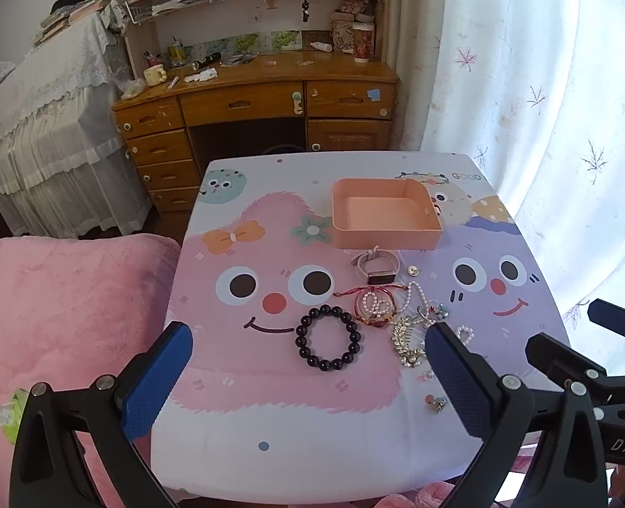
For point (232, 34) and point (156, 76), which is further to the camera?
point (232, 34)

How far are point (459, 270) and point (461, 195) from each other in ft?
0.677

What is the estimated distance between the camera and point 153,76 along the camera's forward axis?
88.3cm

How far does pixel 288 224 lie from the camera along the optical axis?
0.491m

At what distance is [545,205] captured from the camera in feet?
1.223

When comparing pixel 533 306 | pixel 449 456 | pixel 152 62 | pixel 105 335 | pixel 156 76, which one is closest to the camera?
pixel 449 456

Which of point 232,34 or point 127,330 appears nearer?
point 127,330

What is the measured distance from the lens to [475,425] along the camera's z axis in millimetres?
66

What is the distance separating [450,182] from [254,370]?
1.809 feet

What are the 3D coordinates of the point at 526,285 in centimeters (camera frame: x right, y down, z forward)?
(39.1, 6.3, 39.2)

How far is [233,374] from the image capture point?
0.335 meters

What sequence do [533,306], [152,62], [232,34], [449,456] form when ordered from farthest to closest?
[232,34] → [152,62] → [533,306] → [449,456]

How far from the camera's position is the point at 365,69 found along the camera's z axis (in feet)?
2.925

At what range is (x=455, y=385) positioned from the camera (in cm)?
8.4

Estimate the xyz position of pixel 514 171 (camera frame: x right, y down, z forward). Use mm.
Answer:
(441, -171, 465)

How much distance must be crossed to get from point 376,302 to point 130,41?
148.4 cm

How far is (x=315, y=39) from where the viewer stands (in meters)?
1.121

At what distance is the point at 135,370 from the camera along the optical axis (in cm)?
7.4

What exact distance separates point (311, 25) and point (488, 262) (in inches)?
54.06

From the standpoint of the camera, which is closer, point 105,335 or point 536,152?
point 536,152

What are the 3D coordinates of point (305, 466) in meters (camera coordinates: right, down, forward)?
(-0.008, 0.256, 0.262)

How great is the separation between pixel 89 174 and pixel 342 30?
4.629ft

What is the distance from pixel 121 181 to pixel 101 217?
29.8 cm
